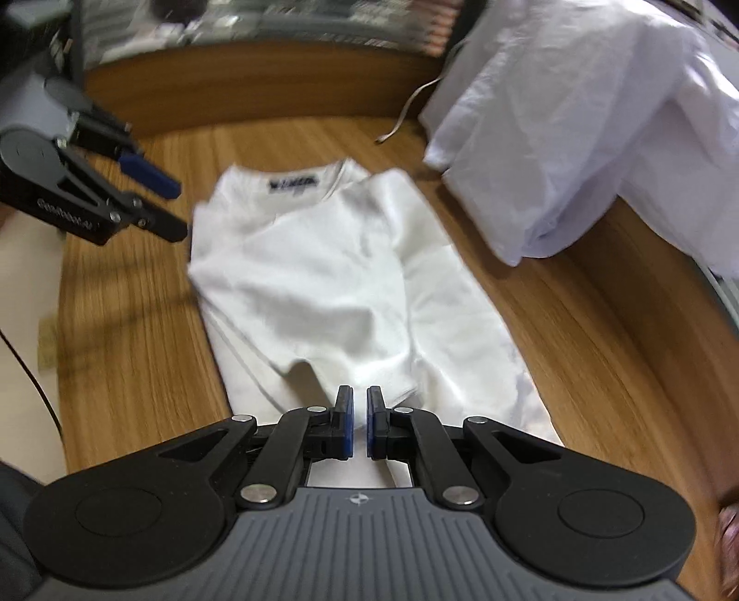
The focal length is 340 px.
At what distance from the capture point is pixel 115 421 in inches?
7.00

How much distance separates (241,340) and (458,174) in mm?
300

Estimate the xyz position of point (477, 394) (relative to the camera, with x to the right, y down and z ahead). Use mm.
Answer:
(86, 60, 240)

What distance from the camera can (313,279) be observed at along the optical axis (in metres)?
0.272

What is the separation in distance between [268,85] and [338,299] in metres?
0.351

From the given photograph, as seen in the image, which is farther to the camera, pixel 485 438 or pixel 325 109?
pixel 325 109

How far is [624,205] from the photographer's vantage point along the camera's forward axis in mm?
326

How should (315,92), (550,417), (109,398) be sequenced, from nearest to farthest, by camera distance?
1. (109,398)
2. (550,417)
3. (315,92)

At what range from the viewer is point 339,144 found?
432 millimetres

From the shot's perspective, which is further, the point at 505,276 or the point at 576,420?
the point at 505,276

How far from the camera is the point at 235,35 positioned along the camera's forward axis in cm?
32.1

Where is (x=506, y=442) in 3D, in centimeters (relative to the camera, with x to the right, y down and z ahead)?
(3.5, 3.1, 7.4)

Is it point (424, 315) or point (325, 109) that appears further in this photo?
point (325, 109)

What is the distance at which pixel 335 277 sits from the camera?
27.7 cm

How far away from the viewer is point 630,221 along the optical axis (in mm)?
325

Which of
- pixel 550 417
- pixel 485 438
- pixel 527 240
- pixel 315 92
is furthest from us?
pixel 315 92

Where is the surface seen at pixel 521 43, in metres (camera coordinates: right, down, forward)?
(0.188, -0.312, 0.283)

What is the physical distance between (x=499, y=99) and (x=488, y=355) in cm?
28.5

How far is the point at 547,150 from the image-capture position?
0.911 feet

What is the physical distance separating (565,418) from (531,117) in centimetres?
29.1

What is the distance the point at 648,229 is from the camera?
0.307 metres

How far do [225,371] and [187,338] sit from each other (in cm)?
4.2

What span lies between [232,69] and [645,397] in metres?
0.646
